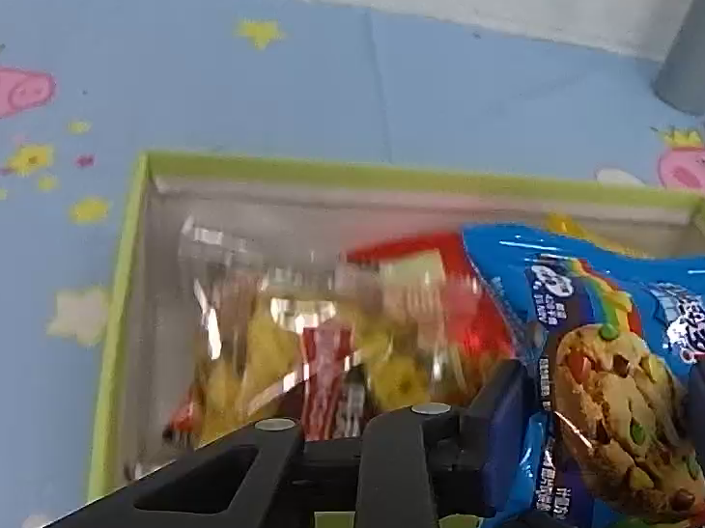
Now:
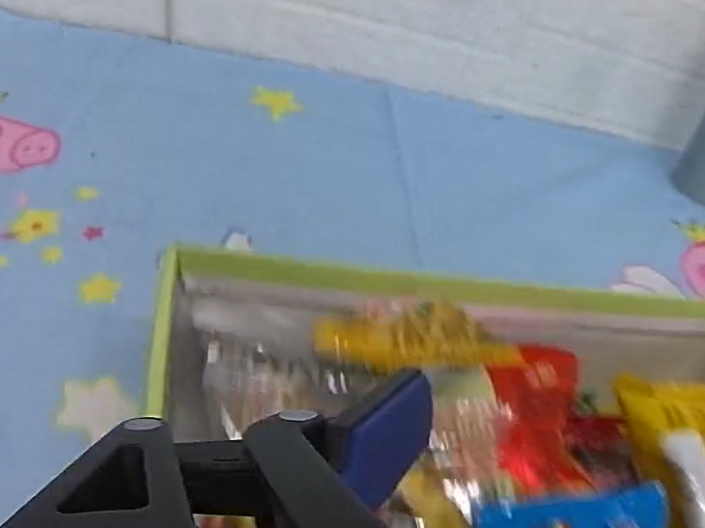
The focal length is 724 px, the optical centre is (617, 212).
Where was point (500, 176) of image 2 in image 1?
[477, 89]
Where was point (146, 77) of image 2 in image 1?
[135, 19]
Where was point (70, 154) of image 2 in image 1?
[63, 94]
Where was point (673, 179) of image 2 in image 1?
[654, 88]
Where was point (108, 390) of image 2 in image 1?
[96, 297]
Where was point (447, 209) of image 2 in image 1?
[423, 121]
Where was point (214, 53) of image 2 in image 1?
out of view
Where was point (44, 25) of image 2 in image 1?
out of view
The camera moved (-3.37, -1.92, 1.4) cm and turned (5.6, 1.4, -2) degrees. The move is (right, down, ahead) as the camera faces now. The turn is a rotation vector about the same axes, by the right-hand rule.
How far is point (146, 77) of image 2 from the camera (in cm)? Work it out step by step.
Same point in image 1: (135, 19)
Lens distortion: too large to triangulate
Depth ~ 45.6 cm
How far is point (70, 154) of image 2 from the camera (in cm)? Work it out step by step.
Same point in image 1: (63, 94)
Lens distortion: too large to triangulate
Depth ~ 35.2 cm
